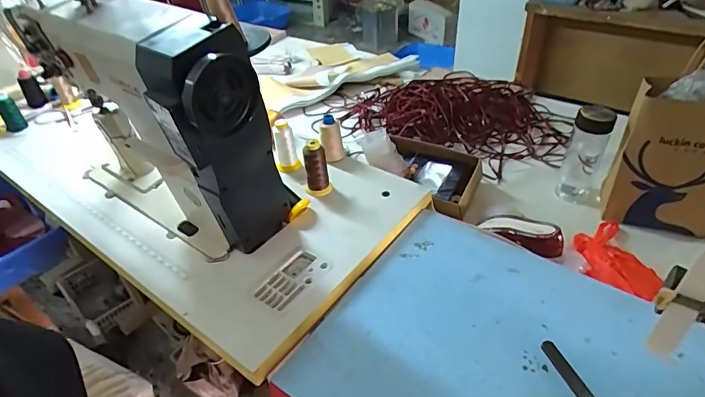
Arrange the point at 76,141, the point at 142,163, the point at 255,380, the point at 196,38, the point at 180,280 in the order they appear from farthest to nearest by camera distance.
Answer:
1. the point at 76,141
2. the point at 142,163
3. the point at 180,280
4. the point at 255,380
5. the point at 196,38

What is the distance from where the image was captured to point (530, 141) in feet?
4.267

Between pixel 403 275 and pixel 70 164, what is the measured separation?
91.9 centimetres

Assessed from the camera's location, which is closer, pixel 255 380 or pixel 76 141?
pixel 255 380

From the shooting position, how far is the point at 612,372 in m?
0.701

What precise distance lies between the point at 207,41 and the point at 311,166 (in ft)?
1.302

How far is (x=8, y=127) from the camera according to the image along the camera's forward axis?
4.231ft

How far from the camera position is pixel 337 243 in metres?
0.892

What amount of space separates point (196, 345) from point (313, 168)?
1.723ft

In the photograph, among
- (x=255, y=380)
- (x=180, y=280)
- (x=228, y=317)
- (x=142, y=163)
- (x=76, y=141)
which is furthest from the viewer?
(x=76, y=141)

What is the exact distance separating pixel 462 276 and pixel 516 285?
0.099m

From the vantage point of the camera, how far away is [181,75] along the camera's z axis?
596mm

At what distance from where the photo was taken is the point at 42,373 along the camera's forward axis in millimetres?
275

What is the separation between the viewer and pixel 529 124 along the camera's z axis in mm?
1368

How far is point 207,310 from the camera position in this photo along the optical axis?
788 mm

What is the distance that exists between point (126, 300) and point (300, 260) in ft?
3.669

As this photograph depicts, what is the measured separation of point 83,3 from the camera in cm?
68.5

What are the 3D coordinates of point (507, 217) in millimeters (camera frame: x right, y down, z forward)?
(349, 44, 1010)

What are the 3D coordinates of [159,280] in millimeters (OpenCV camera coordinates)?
(-371, 158, 864)

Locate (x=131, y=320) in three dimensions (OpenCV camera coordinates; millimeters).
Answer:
(-803, 445, 1630)

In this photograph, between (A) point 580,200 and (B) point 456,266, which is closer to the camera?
(B) point 456,266

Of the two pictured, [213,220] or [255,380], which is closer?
[255,380]

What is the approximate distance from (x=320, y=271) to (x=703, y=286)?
0.613m
